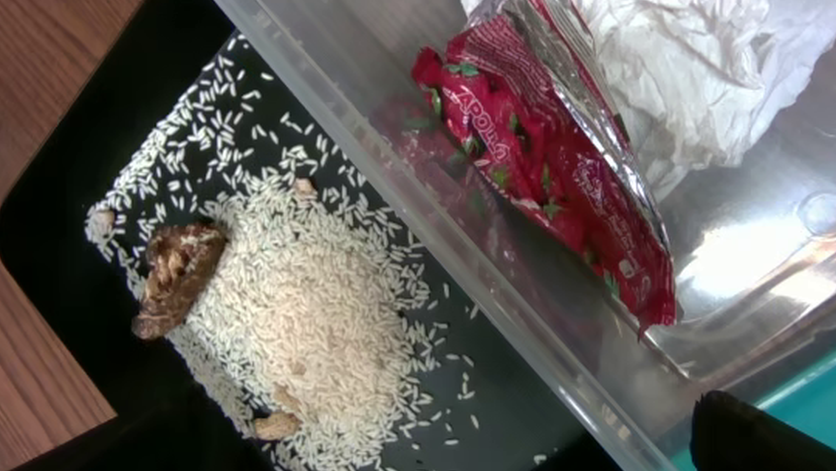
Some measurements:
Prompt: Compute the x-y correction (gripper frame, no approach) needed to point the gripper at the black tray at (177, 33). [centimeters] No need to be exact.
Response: To center the black tray at (177, 33) on the tool axis, the gripper moves 13 cm left and 5 cm up.

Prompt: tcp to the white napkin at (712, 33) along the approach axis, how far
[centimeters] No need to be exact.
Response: 11 cm or so.

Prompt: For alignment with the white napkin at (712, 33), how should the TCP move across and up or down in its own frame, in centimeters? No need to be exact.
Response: Move the gripper 9 cm right and 6 cm up.

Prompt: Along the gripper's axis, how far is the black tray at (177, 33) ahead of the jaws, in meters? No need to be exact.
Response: Around 0.17 m to go.

